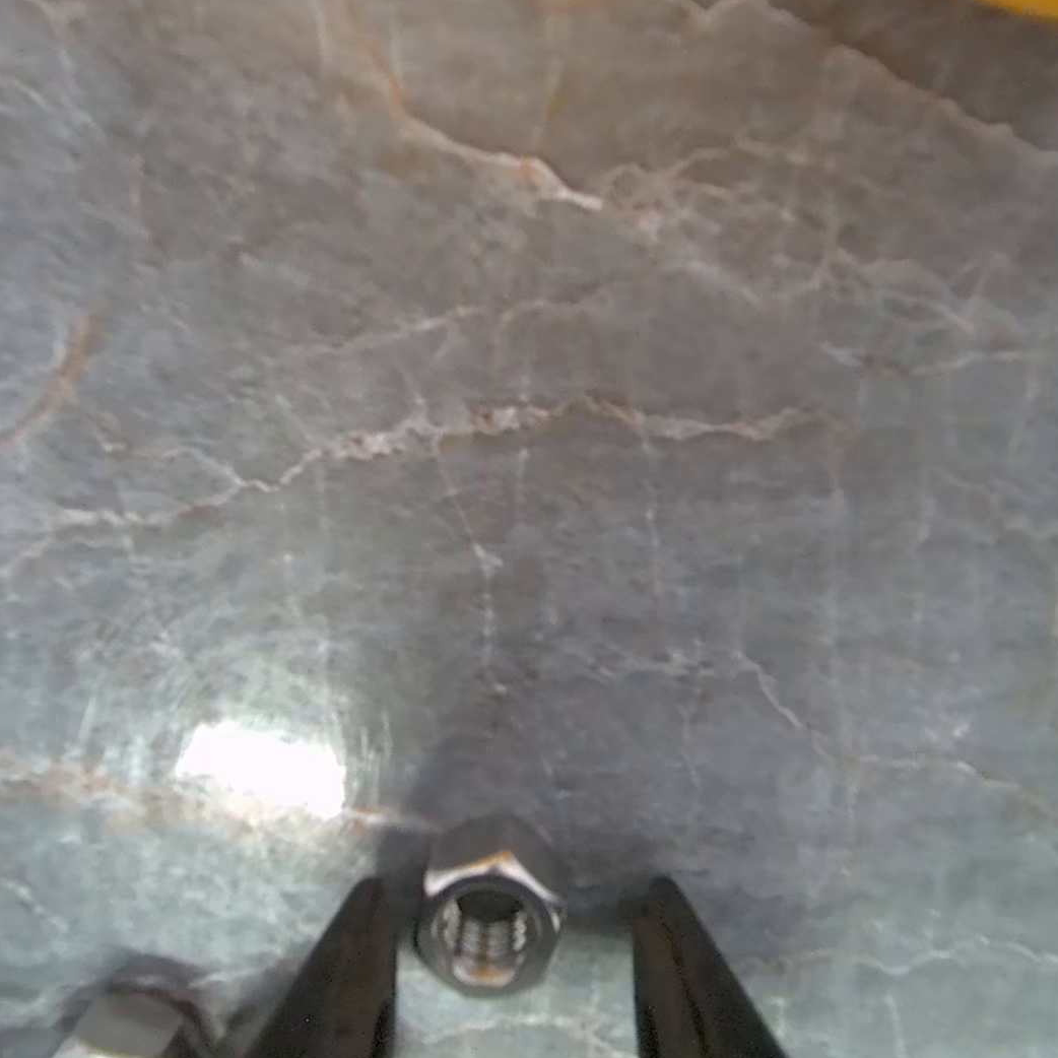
Is the width of the nut at (499, 878) above 37 mm?
No.
